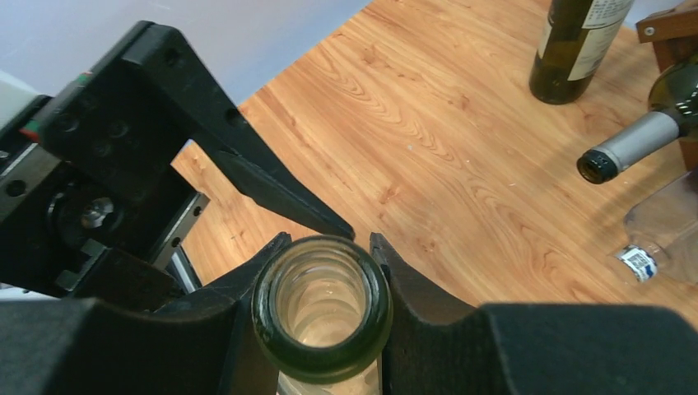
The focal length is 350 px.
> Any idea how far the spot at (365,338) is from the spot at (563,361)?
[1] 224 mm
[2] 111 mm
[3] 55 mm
[3]
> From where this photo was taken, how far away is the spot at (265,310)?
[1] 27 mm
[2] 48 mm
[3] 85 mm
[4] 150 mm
[3]
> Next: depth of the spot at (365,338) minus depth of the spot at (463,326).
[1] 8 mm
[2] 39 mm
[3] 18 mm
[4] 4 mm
[2]
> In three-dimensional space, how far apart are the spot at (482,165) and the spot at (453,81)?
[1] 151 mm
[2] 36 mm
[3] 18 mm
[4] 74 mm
[1]
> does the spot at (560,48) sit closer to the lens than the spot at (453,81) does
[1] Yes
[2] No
[1]
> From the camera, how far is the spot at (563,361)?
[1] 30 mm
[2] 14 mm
[1]
